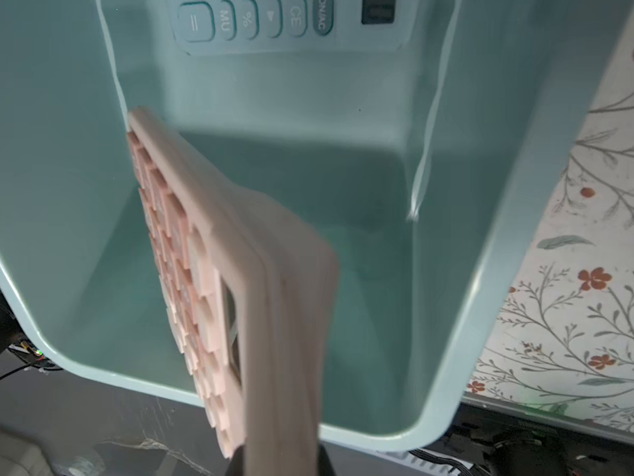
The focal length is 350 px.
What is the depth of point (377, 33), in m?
0.193
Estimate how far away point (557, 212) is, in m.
0.233
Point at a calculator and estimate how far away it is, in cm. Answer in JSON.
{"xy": [248, 2], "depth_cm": 19.6}
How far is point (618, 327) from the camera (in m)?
0.265
